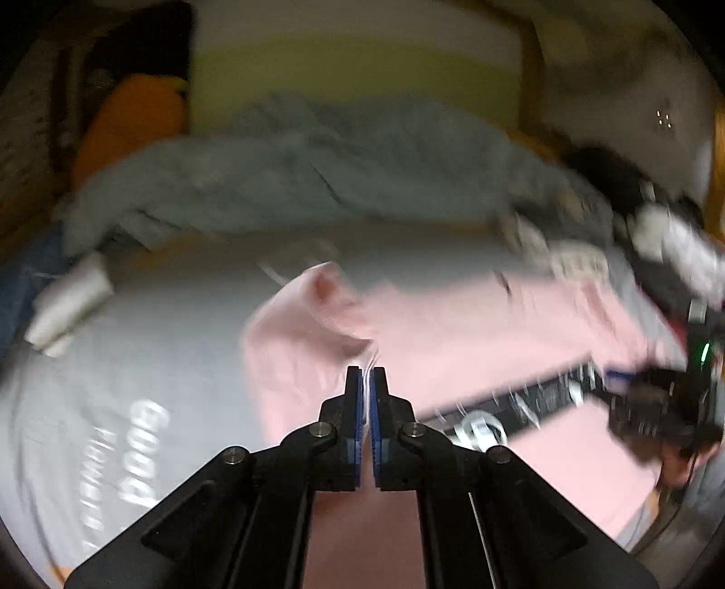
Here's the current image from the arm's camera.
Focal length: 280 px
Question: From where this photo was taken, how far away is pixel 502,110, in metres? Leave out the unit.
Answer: 0.953

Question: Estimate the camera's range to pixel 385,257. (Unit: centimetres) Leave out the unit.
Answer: 41.3

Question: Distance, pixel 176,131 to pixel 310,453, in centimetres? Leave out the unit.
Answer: 103.0

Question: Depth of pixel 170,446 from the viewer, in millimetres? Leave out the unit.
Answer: 159

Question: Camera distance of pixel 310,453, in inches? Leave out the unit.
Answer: 2.7

